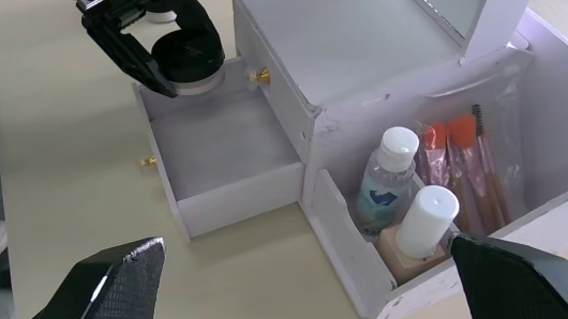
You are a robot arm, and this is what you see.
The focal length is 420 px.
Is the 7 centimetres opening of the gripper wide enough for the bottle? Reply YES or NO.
YES
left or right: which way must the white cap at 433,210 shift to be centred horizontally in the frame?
left
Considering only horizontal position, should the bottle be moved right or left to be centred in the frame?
left
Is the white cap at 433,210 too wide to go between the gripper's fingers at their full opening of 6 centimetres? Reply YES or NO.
NO
